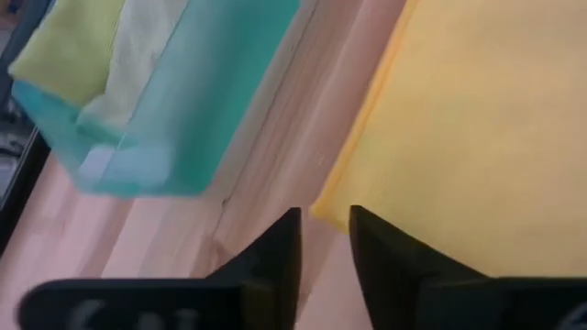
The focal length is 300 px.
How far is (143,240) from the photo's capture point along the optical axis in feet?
0.752

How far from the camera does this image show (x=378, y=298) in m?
0.078

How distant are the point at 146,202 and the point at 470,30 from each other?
0.244 m

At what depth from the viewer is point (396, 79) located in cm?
14.5

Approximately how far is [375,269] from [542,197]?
7.2 cm

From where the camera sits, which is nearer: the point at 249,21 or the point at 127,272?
the point at 249,21

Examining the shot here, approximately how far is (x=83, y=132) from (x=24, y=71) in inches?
2.80

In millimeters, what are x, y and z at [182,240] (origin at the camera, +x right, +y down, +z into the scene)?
(-79, 50, 206)

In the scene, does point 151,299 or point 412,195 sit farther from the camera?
point 412,195

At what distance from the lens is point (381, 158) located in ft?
0.457

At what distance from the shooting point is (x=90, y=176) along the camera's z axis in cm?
16.4

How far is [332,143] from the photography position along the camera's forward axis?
16.0cm

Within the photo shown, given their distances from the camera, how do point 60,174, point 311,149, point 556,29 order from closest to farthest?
point 556,29 < point 311,149 < point 60,174

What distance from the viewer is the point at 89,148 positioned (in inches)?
7.89

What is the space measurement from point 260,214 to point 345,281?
0.063 m

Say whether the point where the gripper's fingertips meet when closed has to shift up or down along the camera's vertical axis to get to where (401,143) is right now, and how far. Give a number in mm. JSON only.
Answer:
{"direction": "up", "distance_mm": 31}

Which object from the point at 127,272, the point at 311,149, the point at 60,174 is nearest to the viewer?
the point at 311,149

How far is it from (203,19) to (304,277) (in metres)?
0.143

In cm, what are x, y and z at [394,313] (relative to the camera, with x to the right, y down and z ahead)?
(2.3, 3.3, 6.8)

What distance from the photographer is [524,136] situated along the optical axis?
0.110 m

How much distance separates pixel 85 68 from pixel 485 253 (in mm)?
304

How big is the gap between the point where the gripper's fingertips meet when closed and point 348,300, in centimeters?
5.2

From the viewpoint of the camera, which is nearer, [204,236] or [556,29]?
[556,29]

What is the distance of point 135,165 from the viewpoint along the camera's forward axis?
158 millimetres

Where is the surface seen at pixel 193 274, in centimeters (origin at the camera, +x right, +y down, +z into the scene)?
(-6.7, 6.9, 19.2)

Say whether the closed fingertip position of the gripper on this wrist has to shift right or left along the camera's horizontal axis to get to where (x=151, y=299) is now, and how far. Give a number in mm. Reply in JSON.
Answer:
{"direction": "left", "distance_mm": 27}

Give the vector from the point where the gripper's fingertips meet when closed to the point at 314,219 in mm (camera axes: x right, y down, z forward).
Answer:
(-1, 8, 46)
